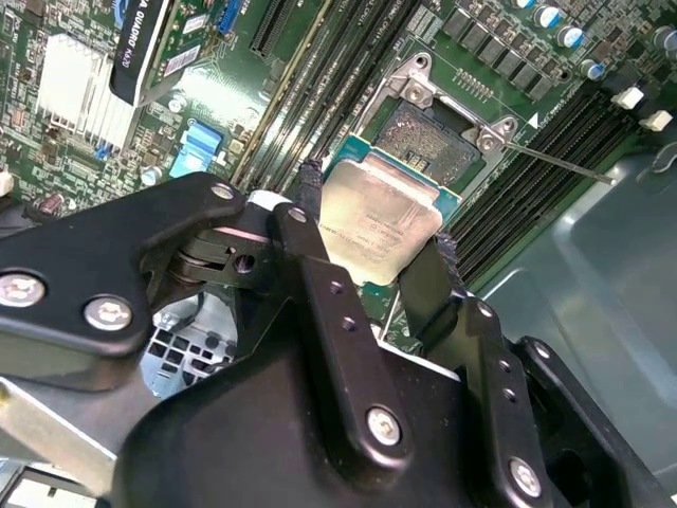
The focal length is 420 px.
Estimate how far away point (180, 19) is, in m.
0.138
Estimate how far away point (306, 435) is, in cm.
6.2
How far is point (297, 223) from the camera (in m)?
0.107
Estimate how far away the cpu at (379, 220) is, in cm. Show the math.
Actual span ~ 4.2 cm
Opposite edges: (322, 185), (422, 248)
Span in pixels = sqrt((422 - 322)**2 + (248 - 185)**2) = 118 px
Distance = focal length * actual span / span in pixels = 420 * 4.2 / 118 = 14.9 cm
